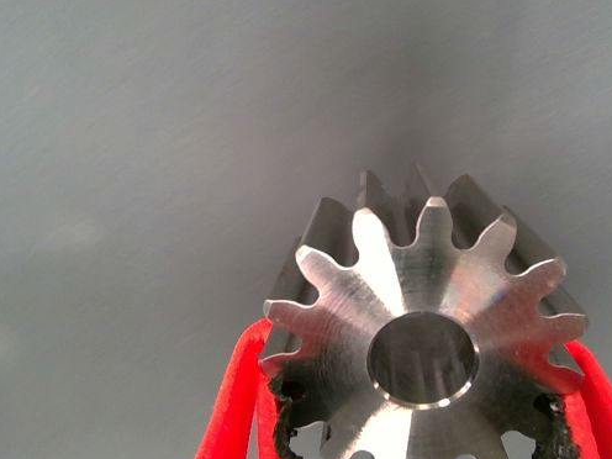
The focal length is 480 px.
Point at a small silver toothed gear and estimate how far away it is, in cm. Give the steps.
Pixel: (423, 359)
Edge pixels: (305, 235), (529, 436)
Size in the image = sqrt((529 - 305)**2 + (436 - 235)**2) = 301 px
Physical size ~ 4.8 cm
Distance from the camera = focal length * physical size / size in the image = 480 * 4.8 / 301 = 7.7 cm
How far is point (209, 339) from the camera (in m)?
0.178
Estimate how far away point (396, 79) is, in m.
0.138
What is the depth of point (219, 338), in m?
0.177
